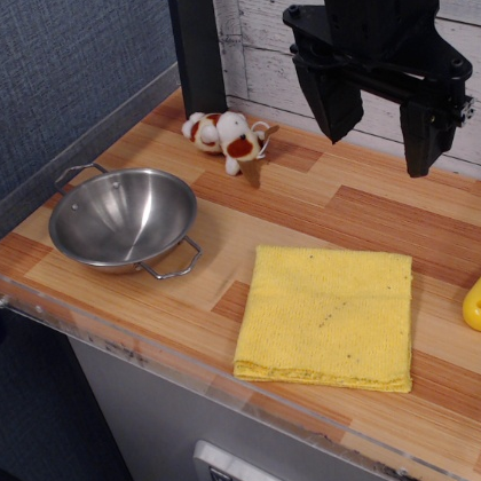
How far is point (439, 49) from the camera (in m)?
0.298
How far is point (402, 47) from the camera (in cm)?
30.3
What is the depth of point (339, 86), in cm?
35.6
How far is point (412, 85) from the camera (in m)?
0.315
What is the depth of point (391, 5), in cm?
28.9
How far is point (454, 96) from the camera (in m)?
0.297
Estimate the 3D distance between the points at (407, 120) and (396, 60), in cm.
2.7
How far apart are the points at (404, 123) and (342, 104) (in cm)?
5.9
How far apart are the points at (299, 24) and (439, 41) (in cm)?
6.9
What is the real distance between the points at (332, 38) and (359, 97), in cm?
6.4
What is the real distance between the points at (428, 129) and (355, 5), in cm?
6.2
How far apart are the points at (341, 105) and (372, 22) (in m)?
0.079
